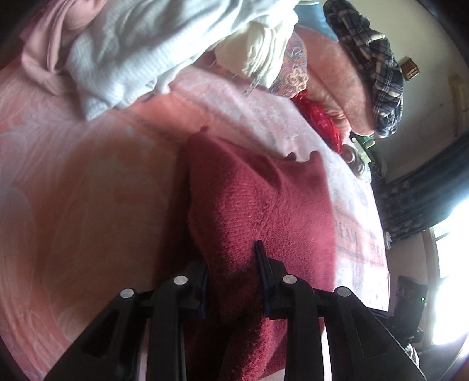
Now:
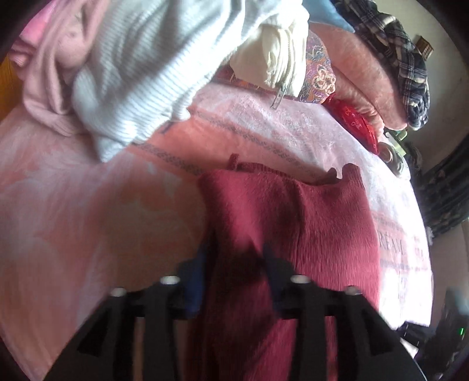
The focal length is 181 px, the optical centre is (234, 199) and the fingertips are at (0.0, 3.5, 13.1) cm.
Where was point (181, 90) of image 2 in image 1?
[170, 64]
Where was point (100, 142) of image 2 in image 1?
[88, 101]
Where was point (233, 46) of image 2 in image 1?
[222, 36]
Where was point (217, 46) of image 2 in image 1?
[209, 33]
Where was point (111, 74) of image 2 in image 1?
[110, 42]
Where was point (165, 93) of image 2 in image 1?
[157, 64]
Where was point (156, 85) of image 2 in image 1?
[151, 56]
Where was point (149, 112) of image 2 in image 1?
[139, 79]
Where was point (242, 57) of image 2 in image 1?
[227, 46]
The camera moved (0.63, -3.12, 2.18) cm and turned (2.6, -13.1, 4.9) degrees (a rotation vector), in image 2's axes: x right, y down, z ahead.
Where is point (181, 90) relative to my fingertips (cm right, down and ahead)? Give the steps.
In image 1: (170, 64)
Lens distortion: too large to triangulate
Depth: about 16.6 cm
Right of the camera: about -5.8 cm
Down from the camera: about -12.0 cm
Offset = (right, down, depth) - fingertips = (-5.8, -12.0, 16.6) - (0.0, 3.5, 13.1) = (-5.8, -15.5, 3.5) cm
Between the fingers? no
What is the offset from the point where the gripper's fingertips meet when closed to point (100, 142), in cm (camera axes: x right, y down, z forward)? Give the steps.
In image 1: (88, 101)
Lens distortion: too large to triangulate
Depth: about 16.0 cm
Right of the camera: about -15.5 cm
Down from the camera: about -6.6 cm
Offset = (right, down, depth) - fingertips = (-15.5, -6.6, 16.0) - (0.0, 3.5, 13.1) = (-15.5, -10.1, 2.9) cm
Between the fingers? no
